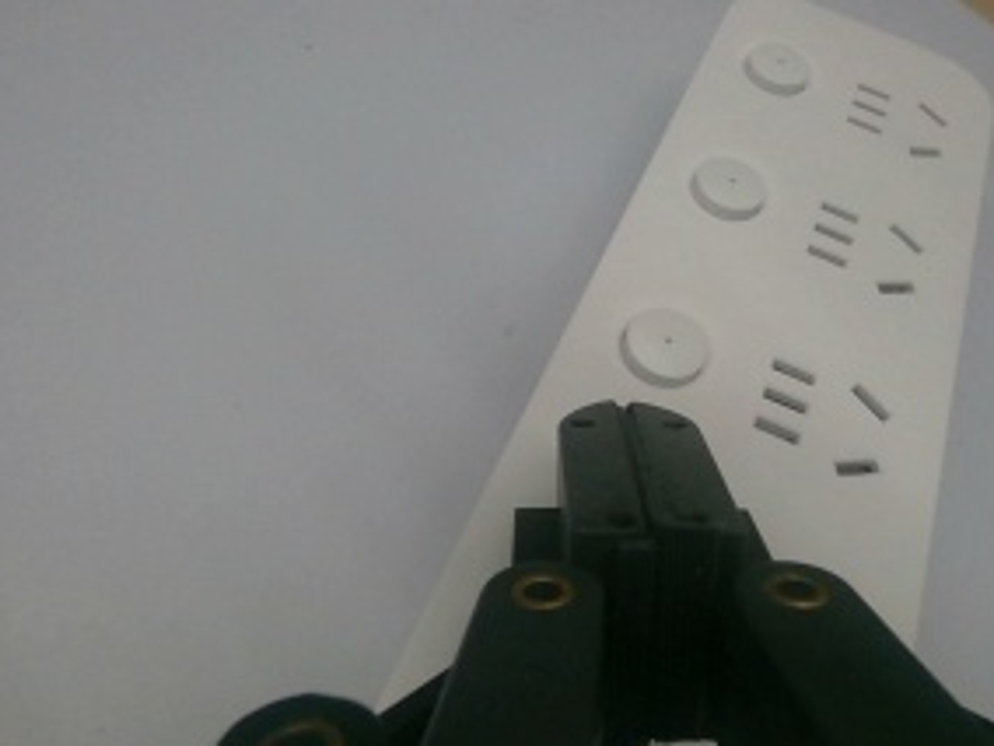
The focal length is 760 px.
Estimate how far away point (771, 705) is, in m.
0.062
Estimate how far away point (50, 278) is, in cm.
15.6
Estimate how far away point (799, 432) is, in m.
0.131
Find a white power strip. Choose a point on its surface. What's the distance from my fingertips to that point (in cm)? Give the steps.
Where the fingertips would meet: at (598, 464), depth: about 11.2 cm
White power strip: at (792, 316), depth: about 14.3 cm
Ahead = object depth - fingertip depth = 14.3 - 11.2 = 3.1 cm
Right of the fingertips: about 3.9 cm
Down from the fingertips: about -2.6 cm
Total distance = sqrt(ahead^2 + right^2 + down^2) = sqrt(3.1^2 + 3.9^2 + (-2.6)^2) = 5.6 cm
